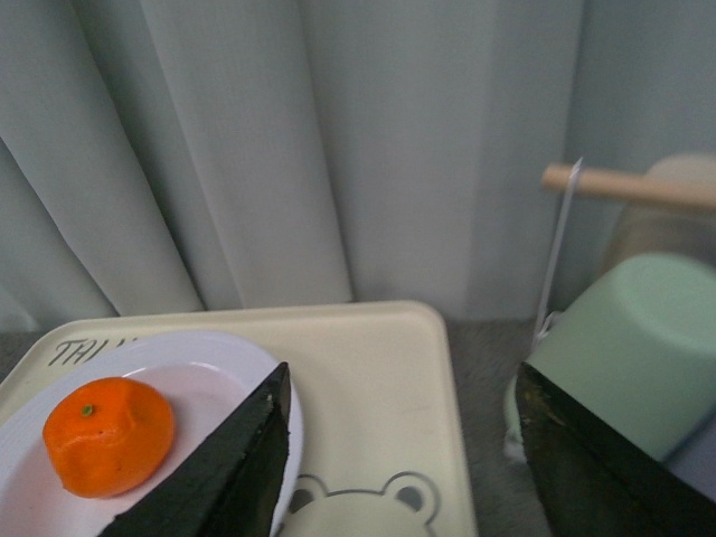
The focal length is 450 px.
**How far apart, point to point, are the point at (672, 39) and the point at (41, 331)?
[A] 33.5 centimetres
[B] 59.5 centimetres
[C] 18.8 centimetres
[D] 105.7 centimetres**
[B] 59.5 centimetres

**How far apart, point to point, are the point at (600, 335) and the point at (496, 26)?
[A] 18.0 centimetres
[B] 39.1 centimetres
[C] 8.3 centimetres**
[A] 18.0 centimetres

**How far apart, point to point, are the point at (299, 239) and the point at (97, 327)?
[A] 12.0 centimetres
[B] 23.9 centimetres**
[B] 23.9 centimetres

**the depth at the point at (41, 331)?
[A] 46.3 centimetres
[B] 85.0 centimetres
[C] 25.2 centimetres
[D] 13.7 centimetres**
[A] 46.3 centimetres

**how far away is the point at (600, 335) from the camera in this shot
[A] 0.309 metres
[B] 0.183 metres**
[B] 0.183 metres

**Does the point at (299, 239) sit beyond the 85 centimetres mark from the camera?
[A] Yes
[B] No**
[B] No

